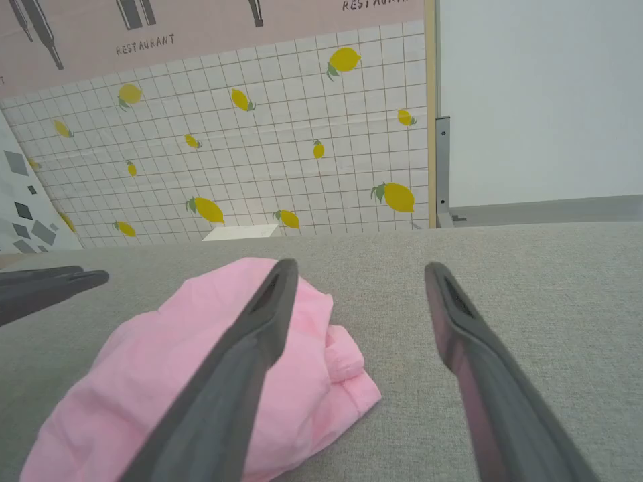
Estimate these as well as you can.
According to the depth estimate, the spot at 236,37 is 31.1 inches from the camera.
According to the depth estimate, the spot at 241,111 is 34.5 inches from the camera.
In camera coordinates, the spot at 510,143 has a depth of 35.9 inches.
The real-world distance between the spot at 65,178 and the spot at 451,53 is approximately 48.4 inches.
